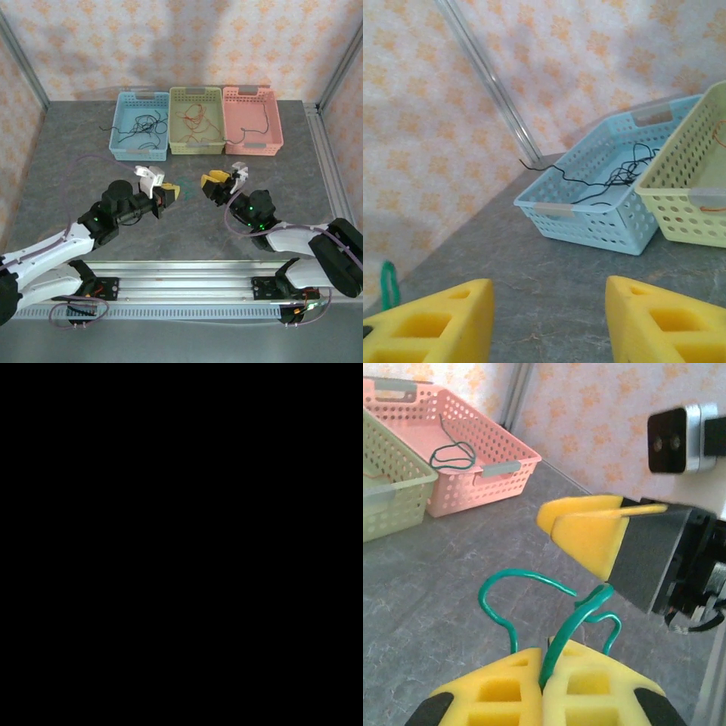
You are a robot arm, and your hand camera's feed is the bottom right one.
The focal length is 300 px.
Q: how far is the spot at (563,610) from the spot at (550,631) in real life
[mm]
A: about 41 mm
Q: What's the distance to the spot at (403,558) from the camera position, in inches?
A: about 14.0 in
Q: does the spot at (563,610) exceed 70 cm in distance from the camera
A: no
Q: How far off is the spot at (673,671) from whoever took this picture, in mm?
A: about 378 mm
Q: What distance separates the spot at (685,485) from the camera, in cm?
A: about 19.4 cm
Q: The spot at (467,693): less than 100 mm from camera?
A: yes
